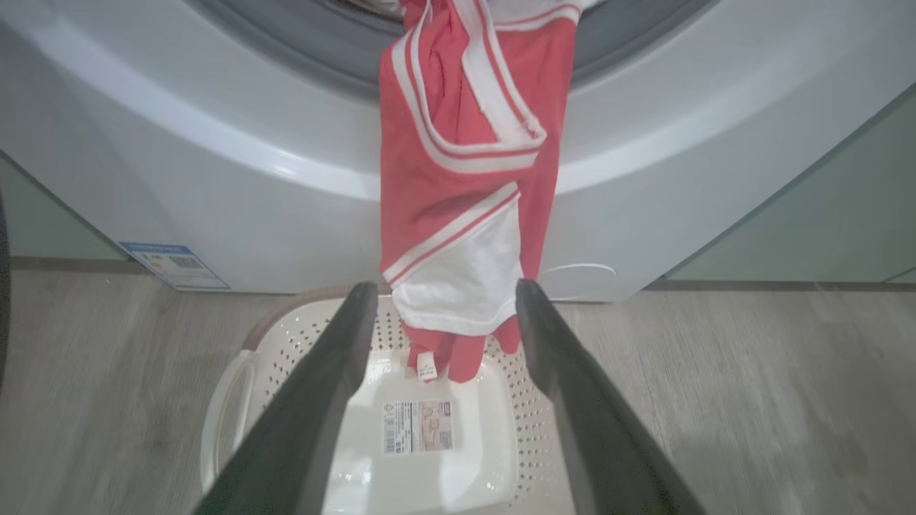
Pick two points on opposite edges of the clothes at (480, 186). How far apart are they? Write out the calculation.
Actual size ~ 12.6 cm
Edge pixels: (380, 174), (554, 195)
Size in pixels = sqrt((554 - 380)**2 + (195 - 174)**2) = 175 px
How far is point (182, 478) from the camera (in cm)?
39.0
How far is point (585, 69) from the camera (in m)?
0.218
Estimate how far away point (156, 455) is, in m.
0.397
